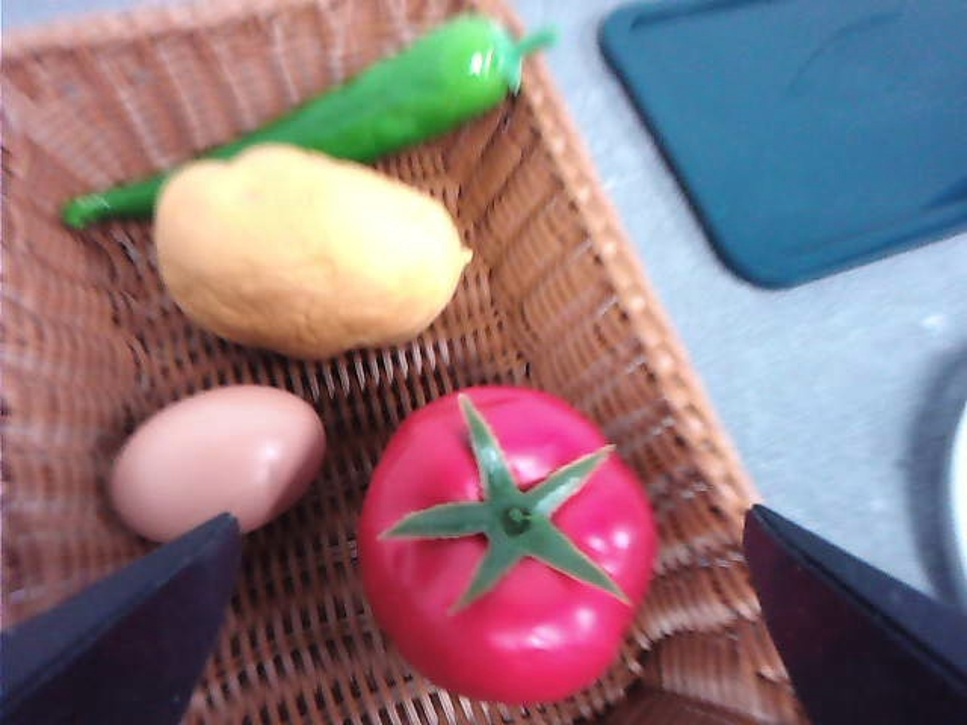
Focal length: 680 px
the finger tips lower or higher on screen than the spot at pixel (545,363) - lower
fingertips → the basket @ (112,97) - 22.5 centimeters
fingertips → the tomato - 3.9 centimeters
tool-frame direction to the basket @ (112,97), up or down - up
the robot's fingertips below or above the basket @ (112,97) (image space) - below
